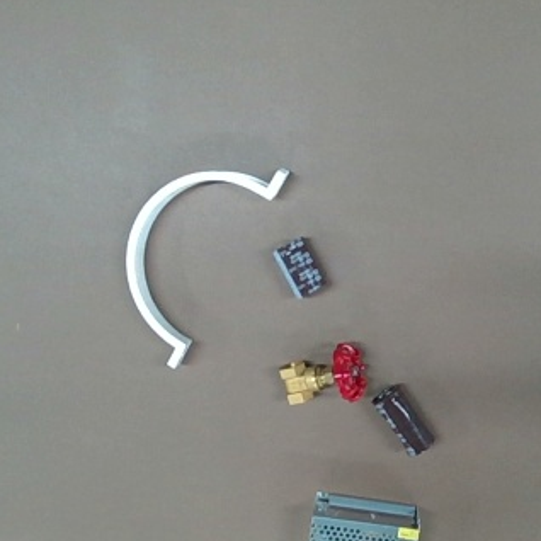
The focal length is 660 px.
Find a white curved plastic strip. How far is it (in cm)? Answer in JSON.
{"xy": [266, 189], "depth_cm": 54.8}
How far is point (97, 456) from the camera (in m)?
0.636
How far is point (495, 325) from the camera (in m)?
0.591
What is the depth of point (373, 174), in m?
0.567
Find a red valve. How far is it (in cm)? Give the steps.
Position in the image: (349, 368)
Edges: (346, 343), (352, 401)
Span in pixels = sqrt((352 - 346)**2 + (401 - 343)**2) = 58 px
Actual span ~ 5.0 cm
Depth = focal length * actual span / span in pixels = 660 * 5.0 / 58 = 56.9 cm
